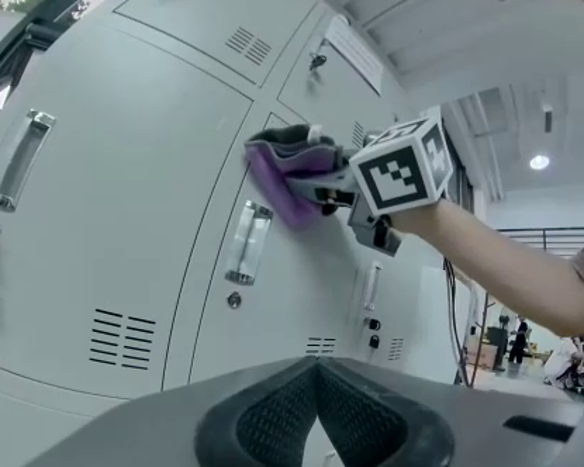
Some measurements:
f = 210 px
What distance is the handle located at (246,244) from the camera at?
The camera is 10.9 in from the handle located at (246,244).
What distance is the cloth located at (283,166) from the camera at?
The camera is 10.4 in from the cloth located at (283,166).
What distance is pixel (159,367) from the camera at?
The camera is 7.7 in from pixel (159,367).
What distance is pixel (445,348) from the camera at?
The camera is 26.7 in from pixel (445,348).
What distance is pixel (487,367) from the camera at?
The camera is 108.1 in from pixel (487,367).
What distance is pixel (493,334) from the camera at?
The camera is 118.1 in from pixel (493,334).
